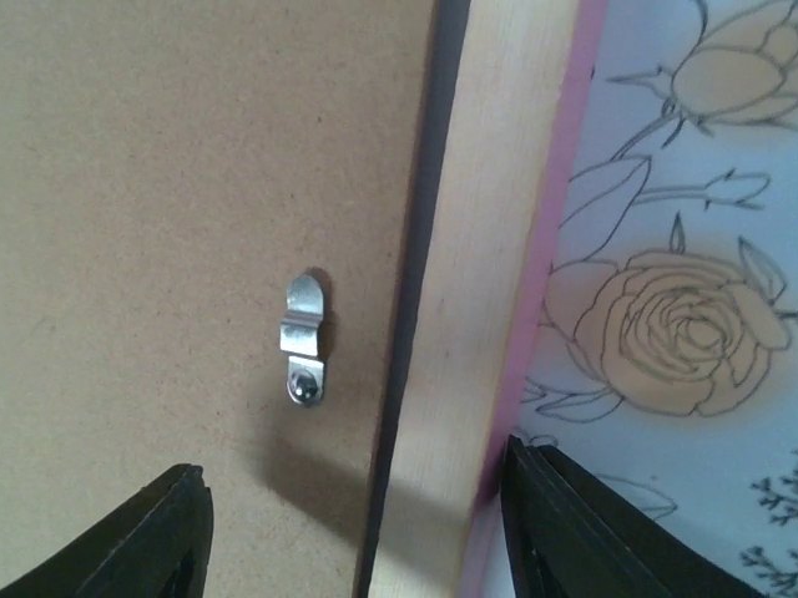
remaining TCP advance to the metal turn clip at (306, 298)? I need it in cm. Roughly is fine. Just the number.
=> 4
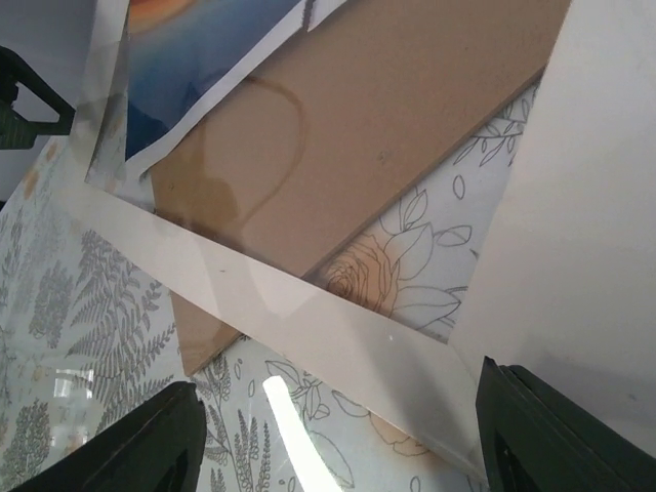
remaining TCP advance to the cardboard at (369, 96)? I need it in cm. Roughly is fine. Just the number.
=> 9
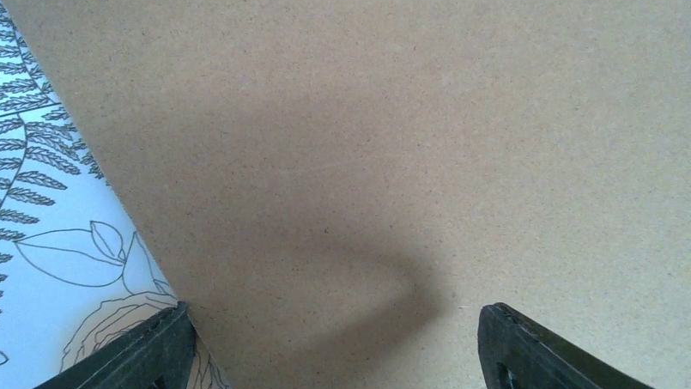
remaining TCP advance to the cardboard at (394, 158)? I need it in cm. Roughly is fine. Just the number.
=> 3
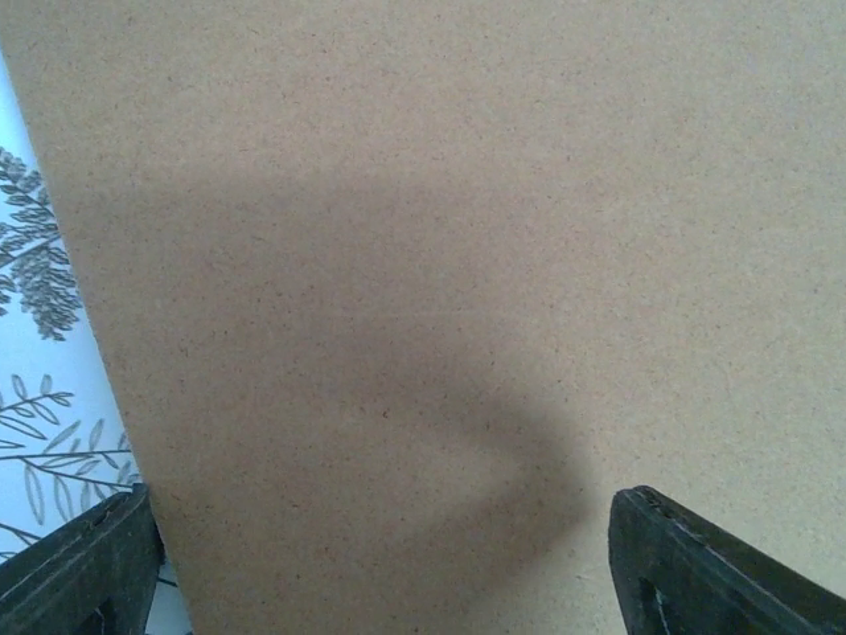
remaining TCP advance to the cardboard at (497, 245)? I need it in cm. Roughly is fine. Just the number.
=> 3
